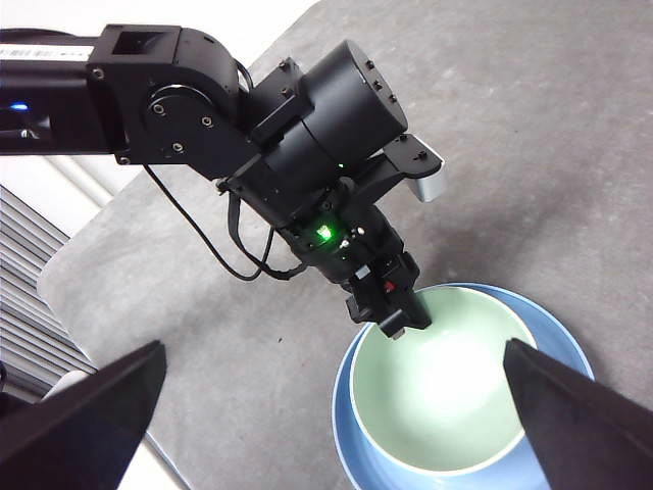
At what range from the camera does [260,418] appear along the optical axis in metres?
0.433

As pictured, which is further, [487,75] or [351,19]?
[351,19]

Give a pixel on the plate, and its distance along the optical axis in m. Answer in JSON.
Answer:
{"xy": [345, 429], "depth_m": 0.375}

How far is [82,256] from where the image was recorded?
2.374 feet

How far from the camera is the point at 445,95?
61.2cm

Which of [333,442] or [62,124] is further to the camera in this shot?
[333,442]

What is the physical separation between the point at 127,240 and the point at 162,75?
53.7cm

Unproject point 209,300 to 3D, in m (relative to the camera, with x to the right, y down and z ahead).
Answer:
(-0.151, 0.069, 0.555)

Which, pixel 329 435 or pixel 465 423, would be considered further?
pixel 329 435

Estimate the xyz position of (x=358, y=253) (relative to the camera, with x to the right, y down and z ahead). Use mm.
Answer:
(17, 7, 316)

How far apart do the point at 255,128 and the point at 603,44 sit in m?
0.504

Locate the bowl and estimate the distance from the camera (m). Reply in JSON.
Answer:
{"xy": [439, 398], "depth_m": 0.373}

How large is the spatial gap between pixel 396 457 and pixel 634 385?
17.9cm

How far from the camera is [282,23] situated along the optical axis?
1031 millimetres

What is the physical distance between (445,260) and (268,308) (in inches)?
7.83

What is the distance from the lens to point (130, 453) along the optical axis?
4.19 inches

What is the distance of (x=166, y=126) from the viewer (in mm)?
241

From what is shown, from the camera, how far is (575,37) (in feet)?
1.896

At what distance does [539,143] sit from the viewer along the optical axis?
50.0 cm
